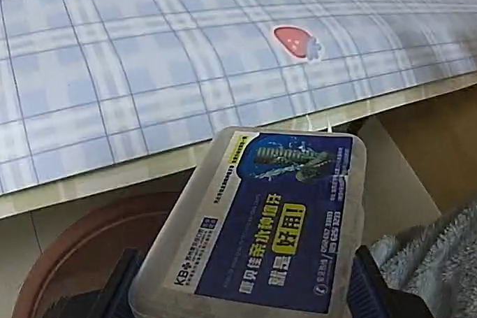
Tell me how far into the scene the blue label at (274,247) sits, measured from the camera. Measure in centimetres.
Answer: About 10.5 centimetres from the camera.
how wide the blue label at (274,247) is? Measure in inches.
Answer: roughly 1.4 inches
